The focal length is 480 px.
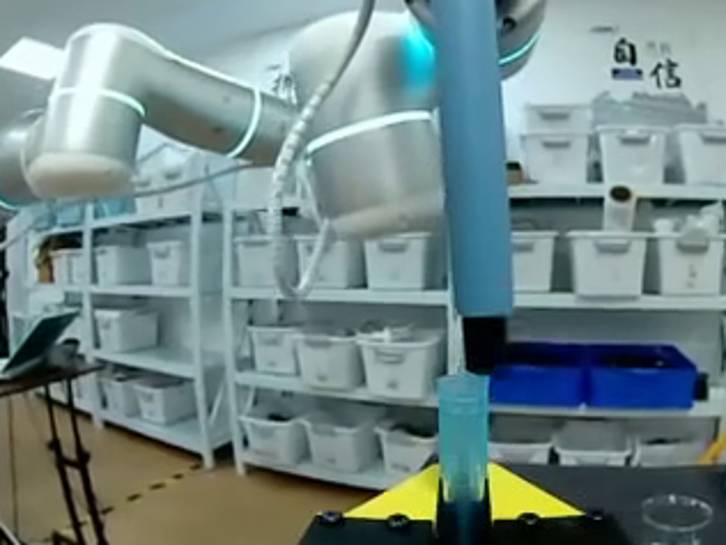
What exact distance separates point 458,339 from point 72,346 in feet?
4.75

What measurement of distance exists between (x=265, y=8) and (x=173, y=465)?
2720 mm

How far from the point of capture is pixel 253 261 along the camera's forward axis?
2.31 metres

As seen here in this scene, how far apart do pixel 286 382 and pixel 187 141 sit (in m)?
1.79

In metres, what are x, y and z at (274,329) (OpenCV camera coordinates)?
(-0.433, 0.270, 2.315)

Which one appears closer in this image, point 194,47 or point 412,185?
point 412,185

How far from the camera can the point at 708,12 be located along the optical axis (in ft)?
5.91

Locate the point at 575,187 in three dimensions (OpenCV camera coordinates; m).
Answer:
(0.779, -0.327, 1.664)

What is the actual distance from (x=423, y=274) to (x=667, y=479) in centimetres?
148.9

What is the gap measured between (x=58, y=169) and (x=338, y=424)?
1.98 metres

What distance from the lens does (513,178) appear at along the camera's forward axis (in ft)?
5.80

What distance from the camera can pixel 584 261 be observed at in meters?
1.59

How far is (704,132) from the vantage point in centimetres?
142.1

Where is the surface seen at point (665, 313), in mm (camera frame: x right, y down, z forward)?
(1412, 189, 1962)

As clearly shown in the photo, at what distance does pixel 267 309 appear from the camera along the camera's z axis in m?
2.83

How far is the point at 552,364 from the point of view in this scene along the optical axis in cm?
196.9

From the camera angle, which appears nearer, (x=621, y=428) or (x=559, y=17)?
(x=621, y=428)

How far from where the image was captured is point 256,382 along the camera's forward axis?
2320mm

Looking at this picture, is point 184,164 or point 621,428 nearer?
point 621,428

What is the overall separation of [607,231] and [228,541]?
1886 millimetres

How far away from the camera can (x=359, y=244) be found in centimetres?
216.7

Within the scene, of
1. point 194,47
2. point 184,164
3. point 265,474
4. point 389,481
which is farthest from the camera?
point 194,47

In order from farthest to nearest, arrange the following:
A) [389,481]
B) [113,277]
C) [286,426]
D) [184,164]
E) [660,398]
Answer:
[113,277], [184,164], [286,426], [389,481], [660,398]
